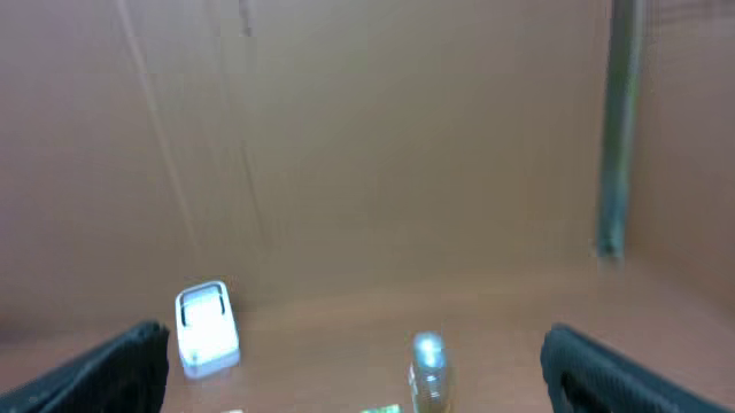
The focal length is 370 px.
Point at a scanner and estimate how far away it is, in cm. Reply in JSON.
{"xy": [208, 327], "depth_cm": 63.4}
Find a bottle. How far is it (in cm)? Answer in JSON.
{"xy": [427, 367], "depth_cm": 35.1}
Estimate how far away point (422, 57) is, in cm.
63.2
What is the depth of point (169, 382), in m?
0.617
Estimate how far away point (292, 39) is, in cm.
62.0
